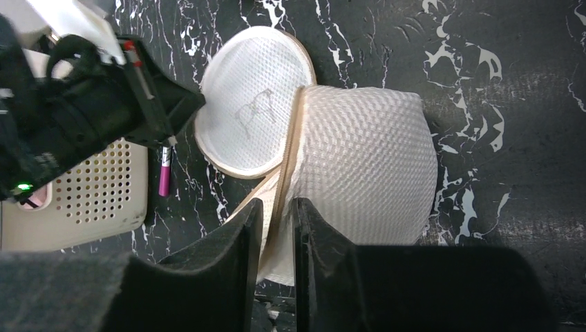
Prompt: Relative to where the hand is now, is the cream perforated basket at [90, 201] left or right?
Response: Left.

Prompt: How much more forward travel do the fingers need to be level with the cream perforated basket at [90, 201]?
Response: Approx. 0.127 meters.

